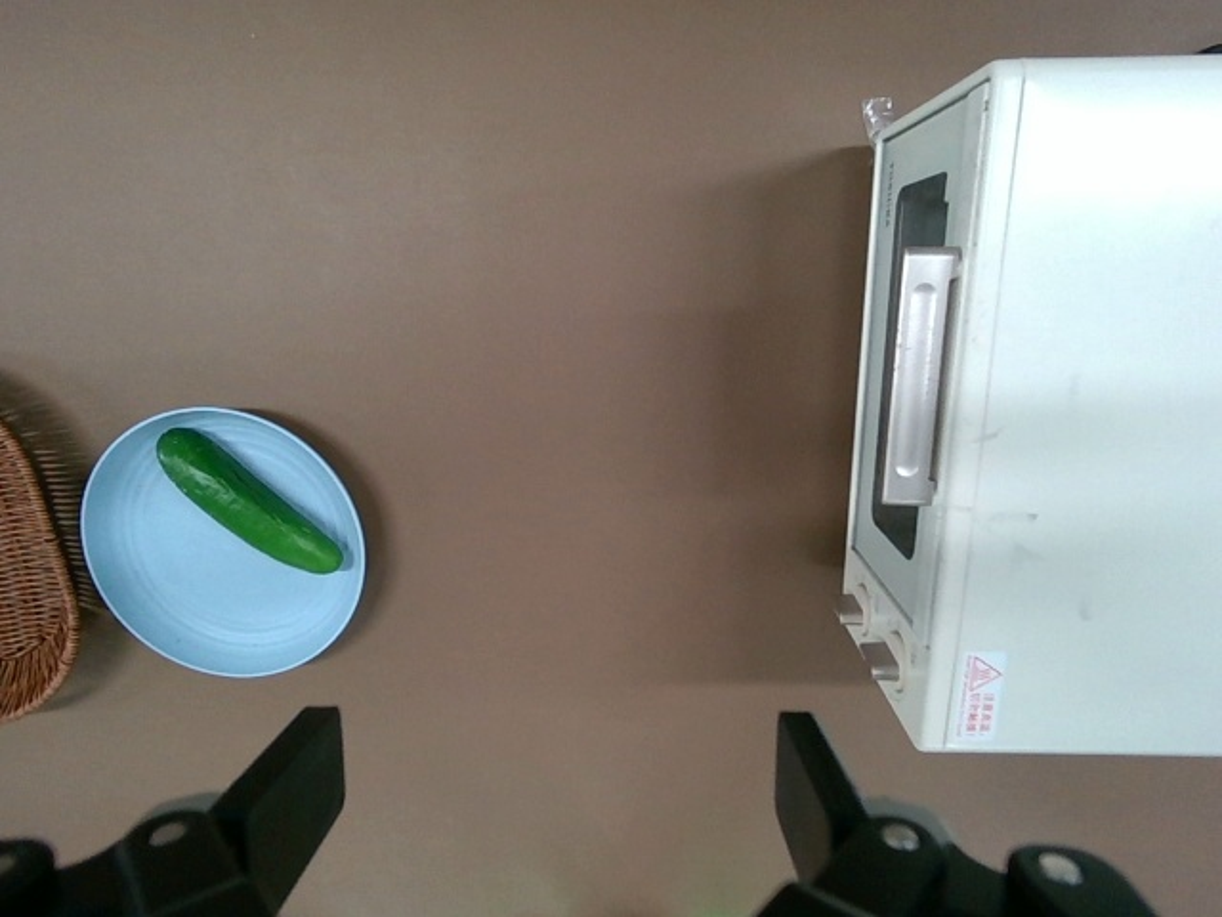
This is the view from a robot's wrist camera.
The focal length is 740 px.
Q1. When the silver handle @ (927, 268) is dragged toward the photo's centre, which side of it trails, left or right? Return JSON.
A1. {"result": "right"}

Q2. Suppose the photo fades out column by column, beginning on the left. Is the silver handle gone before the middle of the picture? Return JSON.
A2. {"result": "no"}

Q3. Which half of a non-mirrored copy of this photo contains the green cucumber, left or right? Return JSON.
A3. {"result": "left"}

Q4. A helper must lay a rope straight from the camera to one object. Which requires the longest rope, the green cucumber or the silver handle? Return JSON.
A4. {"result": "the green cucumber"}

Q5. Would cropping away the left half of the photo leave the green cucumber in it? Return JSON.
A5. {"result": "no"}

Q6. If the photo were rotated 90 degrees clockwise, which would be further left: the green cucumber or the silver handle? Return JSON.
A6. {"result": "the green cucumber"}

